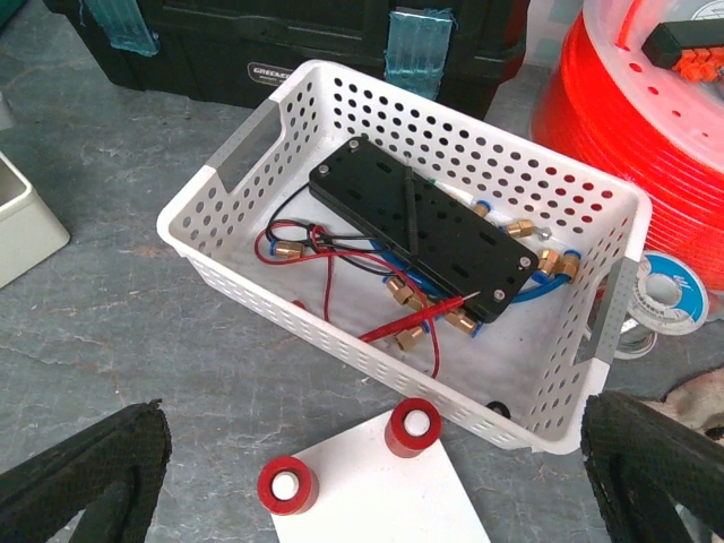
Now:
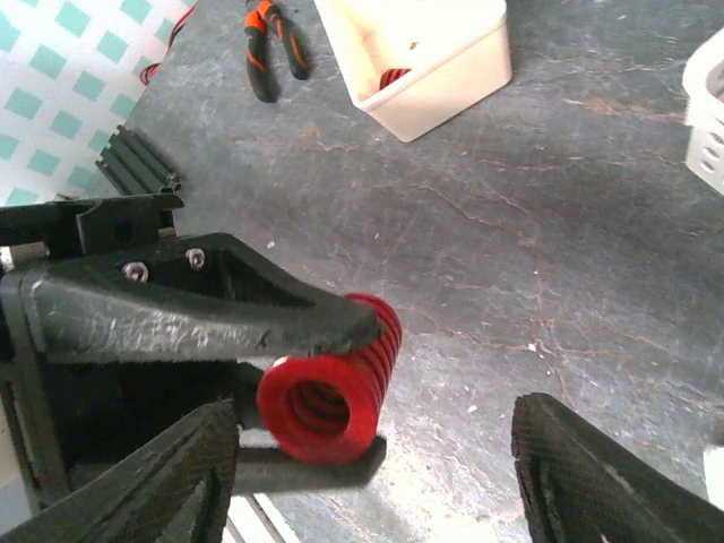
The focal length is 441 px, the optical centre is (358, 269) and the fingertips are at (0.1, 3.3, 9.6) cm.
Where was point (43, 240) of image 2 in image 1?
out of view
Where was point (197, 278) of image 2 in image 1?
out of view
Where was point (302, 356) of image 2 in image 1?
out of view
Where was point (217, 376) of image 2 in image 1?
out of view
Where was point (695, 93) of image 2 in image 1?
[165, 236]
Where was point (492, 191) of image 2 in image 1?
[67, 334]
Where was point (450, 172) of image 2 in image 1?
[22, 326]
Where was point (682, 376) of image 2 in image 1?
[238, 430]
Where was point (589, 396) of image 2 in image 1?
[179, 477]
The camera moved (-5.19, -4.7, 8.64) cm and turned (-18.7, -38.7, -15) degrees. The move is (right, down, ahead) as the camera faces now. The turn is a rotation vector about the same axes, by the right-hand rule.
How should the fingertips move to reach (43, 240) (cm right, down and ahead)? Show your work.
In image 1: out of view, so can't triangulate
Depth ≈ 11.9 cm
Right of the camera = (x - centre x) * depth / focal length = (43 - 358) * 11.9 / 441 = -8.5 cm
Down from the camera = (y - centre y) * depth / focal length = (240 - 269) * 11.9 / 441 = -0.8 cm
Offset = (right, down, depth) - fingertips = (-8.5, -0.8, 11.9) - (0.1, 3.3, 9.6) = (-8.6, -4.1, 2.3) cm
Between the fingers? no
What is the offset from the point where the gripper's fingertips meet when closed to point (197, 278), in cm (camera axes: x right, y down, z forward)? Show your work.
In image 1: out of view, so can't triangulate
Depth ≈ 13.5 cm
Right of the camera = (x - centre x) * depth / focal length = (197 - 358) * 13.5 / 441 = -4.9 cm
Down from the camera = (y - centre y) * depth / focal length = (278 - 269) * 13.5 / 441 = 0.3 cm
Offset = (right, down, depth) - fingertips = (-4.9, 0.3, 13.5) - (0.1, 3.3, 9.6) = (-5.0, -3.0, 3.9) cm
Between the fingers? no
